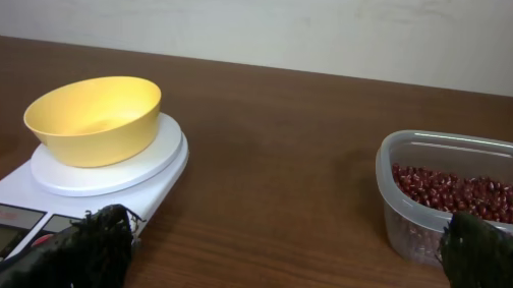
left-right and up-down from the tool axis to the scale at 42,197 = left: 0.223 m; down: 0.126 m
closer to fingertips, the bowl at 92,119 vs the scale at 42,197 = the scale
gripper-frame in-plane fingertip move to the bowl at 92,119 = left: 0.225 m; down: 0.097 m
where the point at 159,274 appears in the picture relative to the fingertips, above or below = below
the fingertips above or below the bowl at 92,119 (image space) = below
